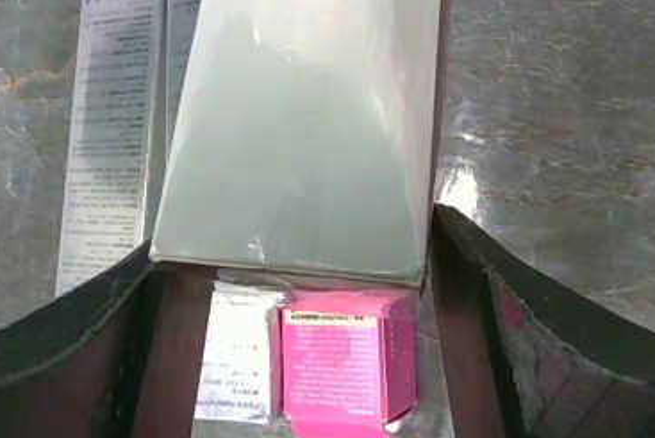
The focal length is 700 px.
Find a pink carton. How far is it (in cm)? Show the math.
Position in the image: (347, 340)
Edge pixels: (282, 386), (414, 386)
Apparent span = 414 - 282 = 132 px
Actual span ≈ 4.5 cm
Depth = focal length · actual span / apparent span = 700 · 4.5 / 132 = 23.9 cm
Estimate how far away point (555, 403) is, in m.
0.07
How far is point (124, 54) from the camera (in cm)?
27.8
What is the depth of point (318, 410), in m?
0.23
